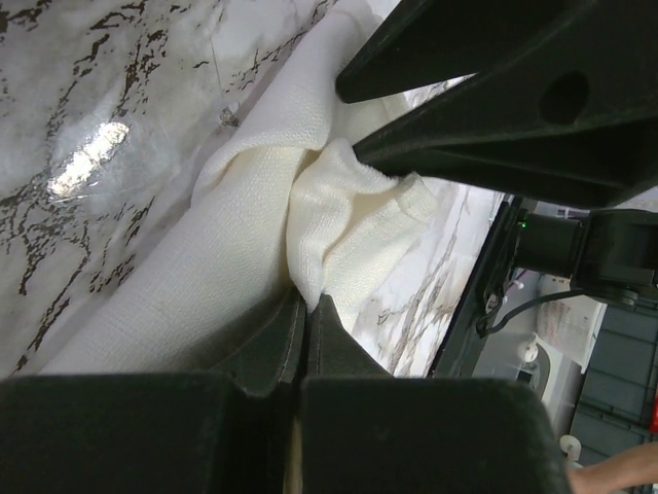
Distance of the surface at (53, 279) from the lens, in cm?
Roughly 8.8 centimeters.
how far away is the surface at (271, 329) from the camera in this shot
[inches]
Roughly 4.1 inches.
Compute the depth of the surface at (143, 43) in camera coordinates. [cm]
Roughly 9.1 centimeters.
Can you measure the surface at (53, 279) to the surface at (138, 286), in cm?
Roughly 1.7 centimeters.
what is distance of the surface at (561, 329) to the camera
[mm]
Roughly 769 millimeters.
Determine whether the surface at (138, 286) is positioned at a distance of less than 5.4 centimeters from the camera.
No.
